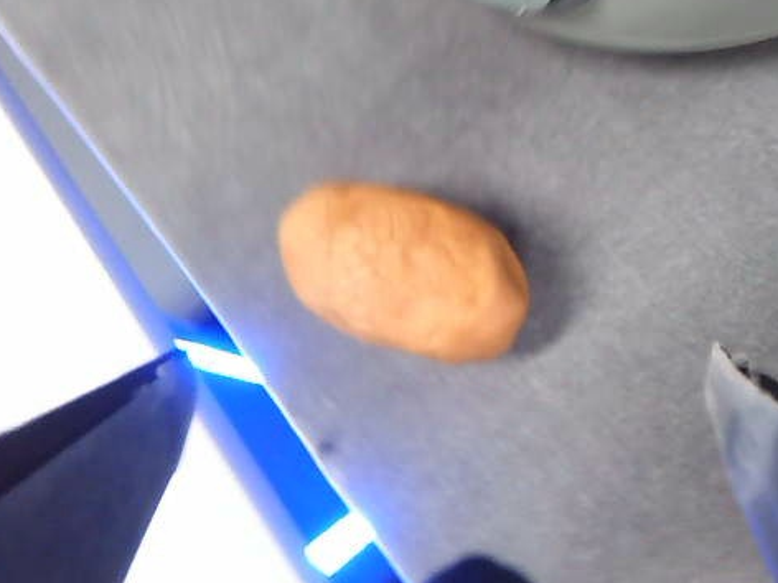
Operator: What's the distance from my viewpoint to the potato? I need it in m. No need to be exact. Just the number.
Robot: 0.24
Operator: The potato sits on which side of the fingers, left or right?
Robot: left
